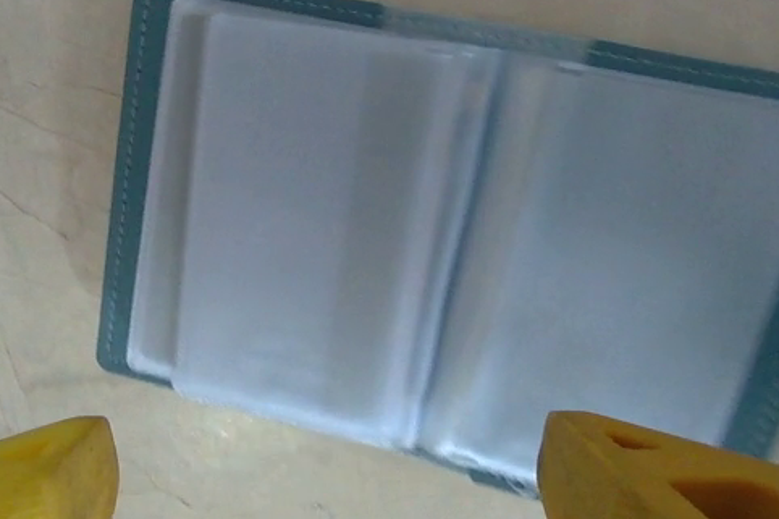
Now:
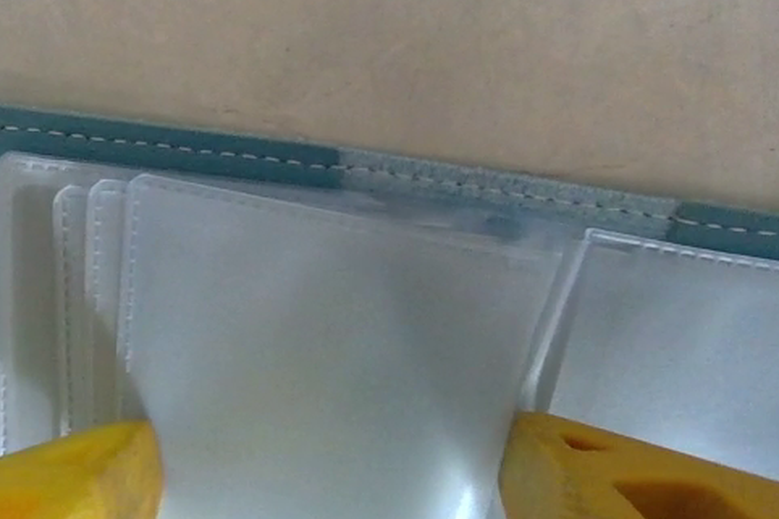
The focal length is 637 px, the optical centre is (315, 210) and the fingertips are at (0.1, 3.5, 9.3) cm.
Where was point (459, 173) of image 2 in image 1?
[454, 20]
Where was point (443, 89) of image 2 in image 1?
out of view
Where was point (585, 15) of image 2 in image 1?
out of view
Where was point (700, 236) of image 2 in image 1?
[605, 63]
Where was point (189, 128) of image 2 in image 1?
out of view
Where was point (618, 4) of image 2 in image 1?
out of view
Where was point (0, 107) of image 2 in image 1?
out of view
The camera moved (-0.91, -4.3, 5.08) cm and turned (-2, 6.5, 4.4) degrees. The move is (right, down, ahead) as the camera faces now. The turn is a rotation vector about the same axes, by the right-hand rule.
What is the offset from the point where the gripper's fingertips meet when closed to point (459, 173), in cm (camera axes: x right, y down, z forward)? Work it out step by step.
In image 1: (454, 20)
Lens distortion: small
Corrected for the turn = (454, 20) rotated by (2, -6.5, -4.4) degrees = (365, -8)
Shift in y = -8 − 173 = -181 px
Pixels from centre = -8 − 210 = -218 px
Depth = (focal length × move down − pixels from centre × move ahead) ÷ shift = (637 × (-4.3) − (-218) × 5.08) ÷ (-181) = (-2739.1 − (-1107.44)) ÷ (-181) = -1631.66 ÷ (-181) = 9.0 cm
Right of the camera = (x − centre x) × depth ÷ focal length = (459 − 315) × 9.0 ÷ 637 = 2.0 cm
Down from the camera = (y − centre y) × depth ÷ focal length = (173 − 210) × 9.0 ÷ 637 = -0.5 cm
From the fingertips = (right, down, depth) − fingertips = (2.0, -0.5, 9.0) − (0.1, 3.5, 9.3) = (1.9, -4.0, -0.3) cm
Between the fingers? no
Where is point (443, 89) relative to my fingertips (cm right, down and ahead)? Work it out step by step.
In image 1: out of view, so can't triangulate
Estimated depth ≈ 8.4 cm
Right of the camera = (x − centre x) × depth ÷ focal length = (443 − 315) × 8.4 ÷ 637 = 1.7 cm
Down from the camera = (y − centre y) × depth ÷ focal length = (89 − 210) × 8.4 ÷ 637 = -1.6 cm
From the fingertips = (right, down, depth) − fingertips = (1.7, -1.6, 8.4) − (0.1, 3.5, 9.3) = (1.6, -5.1, -0.9) cm
Between the fingers? no
